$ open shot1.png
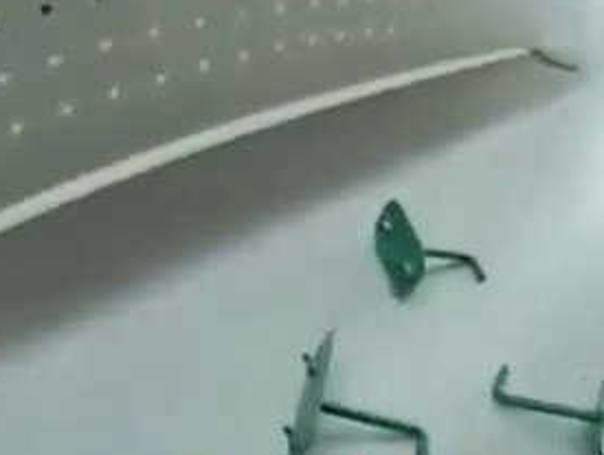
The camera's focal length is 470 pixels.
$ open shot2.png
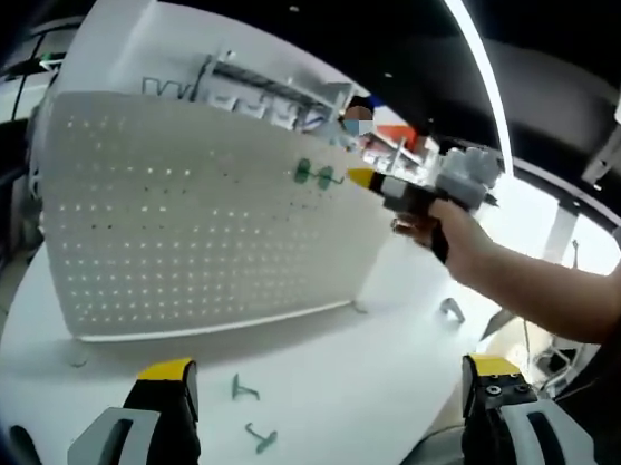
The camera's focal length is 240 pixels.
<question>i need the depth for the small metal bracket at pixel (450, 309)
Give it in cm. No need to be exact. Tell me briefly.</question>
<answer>75 centimeters from the camera.</answer>
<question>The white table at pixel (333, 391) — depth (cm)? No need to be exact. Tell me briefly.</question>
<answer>34 centimeters from the camera.</answer>
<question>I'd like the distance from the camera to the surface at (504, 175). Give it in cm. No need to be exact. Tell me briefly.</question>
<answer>396 centimeters.</answer>
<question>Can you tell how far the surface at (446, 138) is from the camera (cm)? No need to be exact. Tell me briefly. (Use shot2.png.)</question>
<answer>419 centimeters, roughly.</answer>
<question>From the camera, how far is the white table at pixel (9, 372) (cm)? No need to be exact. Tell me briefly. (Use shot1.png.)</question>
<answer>Around 14 centimeters.</answer>
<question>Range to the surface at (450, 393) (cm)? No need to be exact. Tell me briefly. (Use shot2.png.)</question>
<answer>Depth: 37 centimeters.</answer>
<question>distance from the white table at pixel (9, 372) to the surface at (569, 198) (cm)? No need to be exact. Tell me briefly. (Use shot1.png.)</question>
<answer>Roughly 29 centimeters in a straight line.</answer>
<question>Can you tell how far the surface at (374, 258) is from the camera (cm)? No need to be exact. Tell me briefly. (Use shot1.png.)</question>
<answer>Close to 20 centimeters.</answer>
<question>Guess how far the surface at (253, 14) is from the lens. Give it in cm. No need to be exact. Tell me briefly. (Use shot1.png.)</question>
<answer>I'd say 24 centimeters.</answer>
